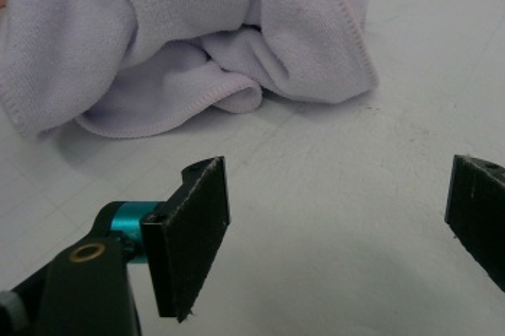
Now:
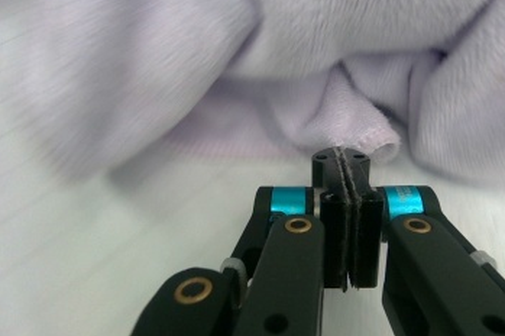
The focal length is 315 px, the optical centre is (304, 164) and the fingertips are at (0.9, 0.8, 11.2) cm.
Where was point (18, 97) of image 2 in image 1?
out of view
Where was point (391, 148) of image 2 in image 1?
[251, 92]
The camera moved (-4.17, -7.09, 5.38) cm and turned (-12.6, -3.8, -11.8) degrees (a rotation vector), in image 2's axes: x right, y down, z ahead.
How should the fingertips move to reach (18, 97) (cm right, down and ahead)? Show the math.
Match in image 1: out of view, so can't triangulate
Depth ≈ 14.3 cm
Right of the camera = (x − centre x) × depth / focal length = (18 − 304) × 14.3 / 315 = -13.0 cm
Down from the camera = (y − centre y) × depth / focal length = (97 − 164) × 14.3 / 315 = -3.0 cm
Offset = (right, down, depth) − fingertips = (-13.0, -3.0, 14.3) − (0.9, 0.8, 11.2) = (-13.9, -3.8, 3.1) cm
Between the fingers? no
